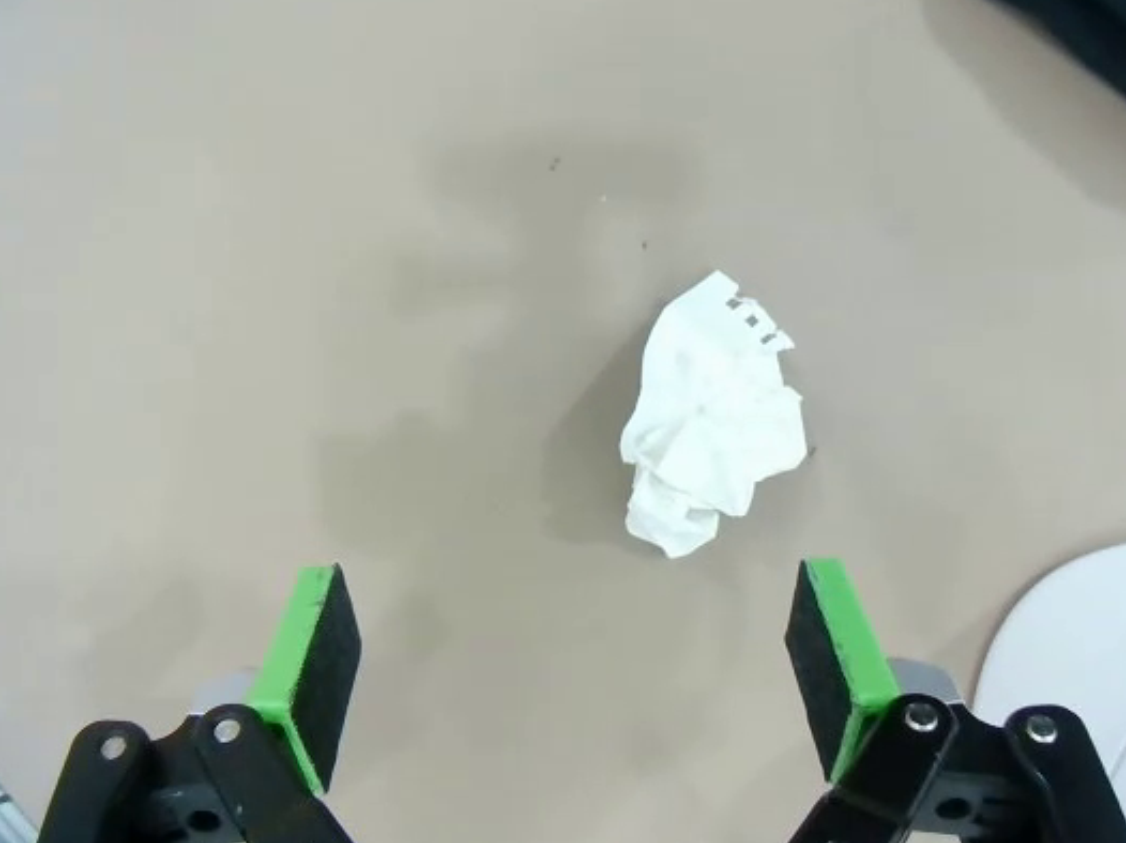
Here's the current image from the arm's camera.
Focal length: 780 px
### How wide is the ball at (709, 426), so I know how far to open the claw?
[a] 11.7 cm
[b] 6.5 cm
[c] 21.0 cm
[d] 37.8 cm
b

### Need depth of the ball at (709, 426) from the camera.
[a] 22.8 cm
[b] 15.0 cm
a

